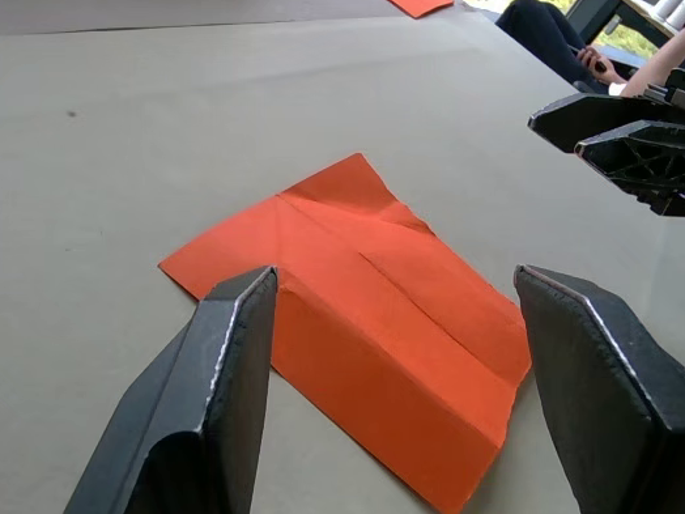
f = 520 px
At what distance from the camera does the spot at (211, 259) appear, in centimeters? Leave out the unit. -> 21.7
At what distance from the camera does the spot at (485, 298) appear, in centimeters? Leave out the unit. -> 27.0
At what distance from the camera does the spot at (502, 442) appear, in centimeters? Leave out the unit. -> 20.4
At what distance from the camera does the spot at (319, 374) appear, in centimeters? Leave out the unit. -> 20.1
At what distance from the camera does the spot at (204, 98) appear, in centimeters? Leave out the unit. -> 29.2
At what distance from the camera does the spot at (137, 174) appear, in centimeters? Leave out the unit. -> 23.3
